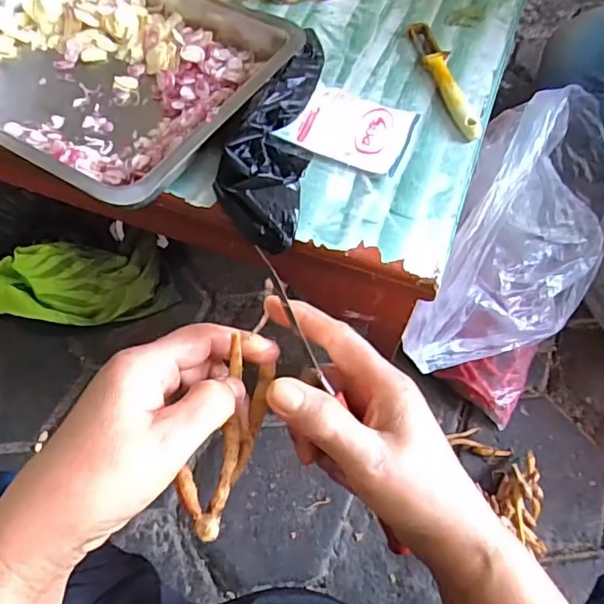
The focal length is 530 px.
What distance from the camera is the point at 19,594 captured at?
211 millimetres

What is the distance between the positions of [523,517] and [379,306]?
0.346m

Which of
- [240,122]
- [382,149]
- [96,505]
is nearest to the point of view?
[96,505]

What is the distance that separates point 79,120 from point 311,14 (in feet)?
0.946

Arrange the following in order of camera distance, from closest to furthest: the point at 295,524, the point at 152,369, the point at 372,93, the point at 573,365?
the point at 152,369
the point at 372,93
the point at 295,524
the point at 573,365

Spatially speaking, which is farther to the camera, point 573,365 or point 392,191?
point 573,365

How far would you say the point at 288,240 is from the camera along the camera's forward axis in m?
0.443

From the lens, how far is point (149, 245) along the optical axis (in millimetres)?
773

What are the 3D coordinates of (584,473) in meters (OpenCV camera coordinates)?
(0.373, 0.226, 0.702)

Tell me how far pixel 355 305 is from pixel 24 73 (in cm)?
41.0

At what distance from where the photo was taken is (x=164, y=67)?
527 mm

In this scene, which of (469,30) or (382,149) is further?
(469,30)

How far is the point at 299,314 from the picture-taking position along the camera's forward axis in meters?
0.291

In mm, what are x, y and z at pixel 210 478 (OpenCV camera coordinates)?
(-117, 225, 681)

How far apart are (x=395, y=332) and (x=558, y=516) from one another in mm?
368

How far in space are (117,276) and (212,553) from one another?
0.387 meters

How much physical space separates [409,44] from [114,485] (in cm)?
54.4

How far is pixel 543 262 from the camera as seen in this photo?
26.48 inches

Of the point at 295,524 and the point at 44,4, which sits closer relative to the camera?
the point at 44,4

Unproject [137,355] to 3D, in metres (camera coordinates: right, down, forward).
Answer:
(-0.077, 0.025, 0.250)

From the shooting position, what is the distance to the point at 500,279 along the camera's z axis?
2.125 feet

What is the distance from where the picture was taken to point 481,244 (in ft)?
1.794

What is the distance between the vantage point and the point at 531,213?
0.654m
